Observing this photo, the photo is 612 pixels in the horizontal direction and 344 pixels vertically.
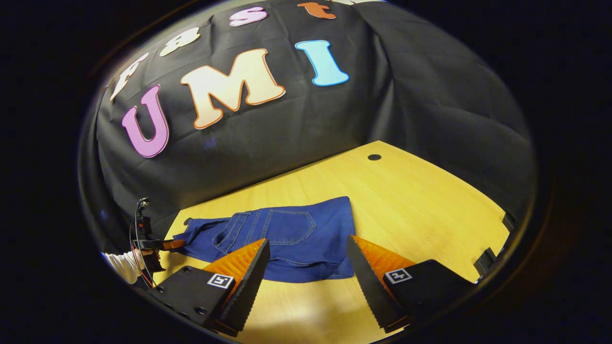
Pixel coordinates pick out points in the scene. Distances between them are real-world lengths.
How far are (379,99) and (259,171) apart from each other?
72.6 centimetres

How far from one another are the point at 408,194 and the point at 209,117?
28.92 inches

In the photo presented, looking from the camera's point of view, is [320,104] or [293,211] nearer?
[293,211]

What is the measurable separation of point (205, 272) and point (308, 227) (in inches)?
11.32

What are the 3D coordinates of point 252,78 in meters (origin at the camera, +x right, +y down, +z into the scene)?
(-0.203, -0.419, 0.441)

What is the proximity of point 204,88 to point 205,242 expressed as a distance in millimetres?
618

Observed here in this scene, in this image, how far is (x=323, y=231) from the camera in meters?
0.313

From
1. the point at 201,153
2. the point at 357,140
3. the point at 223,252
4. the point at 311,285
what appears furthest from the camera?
the point at 357,140

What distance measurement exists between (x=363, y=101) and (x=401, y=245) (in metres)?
0.685

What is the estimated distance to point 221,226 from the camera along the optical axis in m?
0.400

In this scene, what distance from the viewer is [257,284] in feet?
0.279

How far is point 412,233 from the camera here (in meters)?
0.254

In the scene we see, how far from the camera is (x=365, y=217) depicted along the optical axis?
0.347 m

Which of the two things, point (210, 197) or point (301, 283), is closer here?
point (301, 283)

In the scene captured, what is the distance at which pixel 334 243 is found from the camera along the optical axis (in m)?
0.277

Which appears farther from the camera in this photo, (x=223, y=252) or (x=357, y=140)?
(x=357, y=140)

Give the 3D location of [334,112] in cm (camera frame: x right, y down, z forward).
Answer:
(12.1, -31.0, 60.2)

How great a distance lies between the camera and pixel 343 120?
63.0 centimetres

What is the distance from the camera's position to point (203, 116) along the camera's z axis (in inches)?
17.70

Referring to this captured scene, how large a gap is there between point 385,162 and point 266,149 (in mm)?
478

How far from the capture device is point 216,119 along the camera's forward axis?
47.6cm

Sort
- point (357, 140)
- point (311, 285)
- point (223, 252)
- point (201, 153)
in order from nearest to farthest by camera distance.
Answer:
1. point (311, 285)
2. point (223, 252)
3. point (201, 153)
4. point (357, 140)

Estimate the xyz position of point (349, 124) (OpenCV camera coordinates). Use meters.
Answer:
(0.197, -0.268, 0.649)
